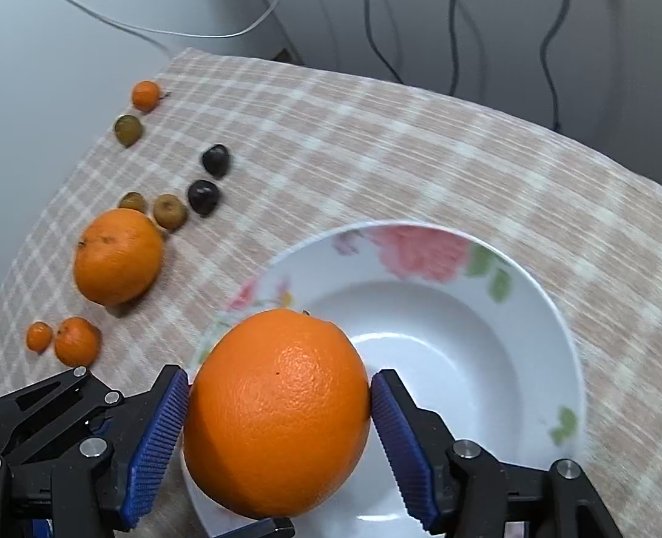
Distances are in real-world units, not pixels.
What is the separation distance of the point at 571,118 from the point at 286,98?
33.1cm

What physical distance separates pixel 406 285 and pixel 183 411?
4.50 inches

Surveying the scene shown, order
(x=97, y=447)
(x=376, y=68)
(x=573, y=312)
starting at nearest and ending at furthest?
(x=97, y=447)
(x=573, y=312)
(x=376, y=68)

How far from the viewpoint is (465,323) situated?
0.535ft

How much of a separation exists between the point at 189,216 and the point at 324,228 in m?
0.11

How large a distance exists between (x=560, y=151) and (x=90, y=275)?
1.039 feet

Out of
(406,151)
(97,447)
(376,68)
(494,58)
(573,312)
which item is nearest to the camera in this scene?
(97,447)

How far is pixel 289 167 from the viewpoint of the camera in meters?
0.26

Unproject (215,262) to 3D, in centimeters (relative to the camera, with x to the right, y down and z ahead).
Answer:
(-7.7, -0.4, 24.4)

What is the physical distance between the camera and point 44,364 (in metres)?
0.26

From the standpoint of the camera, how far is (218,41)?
1.543ft

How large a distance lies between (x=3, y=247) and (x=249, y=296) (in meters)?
0.42

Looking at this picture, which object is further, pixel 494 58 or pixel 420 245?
pixel 494 58

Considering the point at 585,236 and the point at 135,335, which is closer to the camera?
the point at 585,236

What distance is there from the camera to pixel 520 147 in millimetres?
208

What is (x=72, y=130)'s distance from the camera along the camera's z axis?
367 millimetres

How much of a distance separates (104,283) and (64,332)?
2.37 inches

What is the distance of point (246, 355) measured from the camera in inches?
4.40

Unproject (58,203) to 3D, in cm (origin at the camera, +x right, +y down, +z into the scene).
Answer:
(-32.9, -8.5, 36.4)

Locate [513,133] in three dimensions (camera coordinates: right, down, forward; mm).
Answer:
(122, -88, 214)

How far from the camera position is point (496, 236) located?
0.628 feet

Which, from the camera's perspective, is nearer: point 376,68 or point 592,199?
point 592,199

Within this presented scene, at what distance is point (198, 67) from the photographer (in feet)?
1.25
